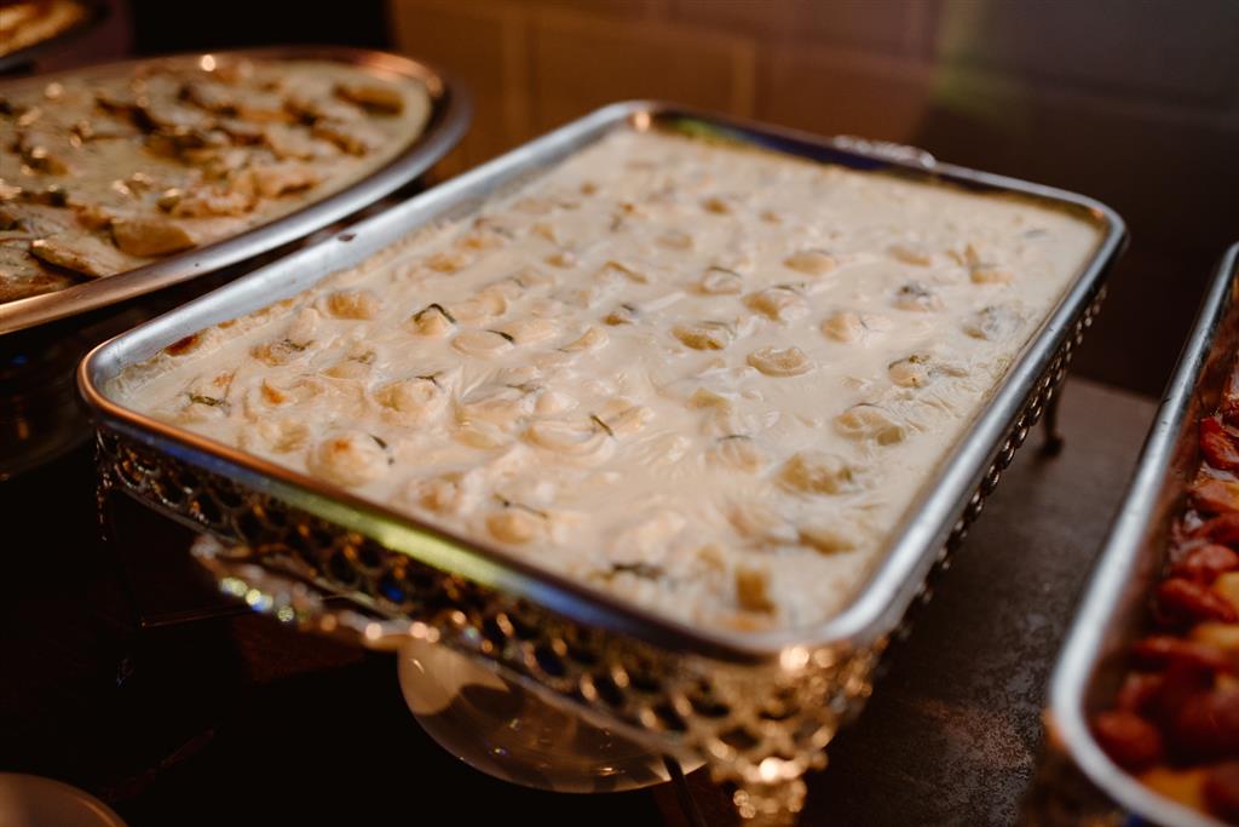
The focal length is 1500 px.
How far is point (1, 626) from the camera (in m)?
0.73
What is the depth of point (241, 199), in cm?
84.0
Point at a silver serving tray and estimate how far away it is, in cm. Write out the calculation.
Location: (555, 608)
Edge pixels: (102, 474), (979, 511)
Size in pixels = √((979 - 102)² + (511 - 474)²) = 878 px
Actual size ≈ 33.1 cm
Distance from the camera = focal length · actual size / size in pixels = 1500 · 33.1 / 878 = 56.5 cm
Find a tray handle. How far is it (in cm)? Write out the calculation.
Location: (886, 150)
Edge pixels: (831, 139), (937, 161)
Size in pixels = √((937 - 831)² + (161 - 139)²) = 108 px
Actual size ≈ 6.6 cm
Distance from the camera = focal length · actual size / size in pixels = 1500 · 6.6 / 108 = 91.7 cm
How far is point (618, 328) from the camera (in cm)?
73.3
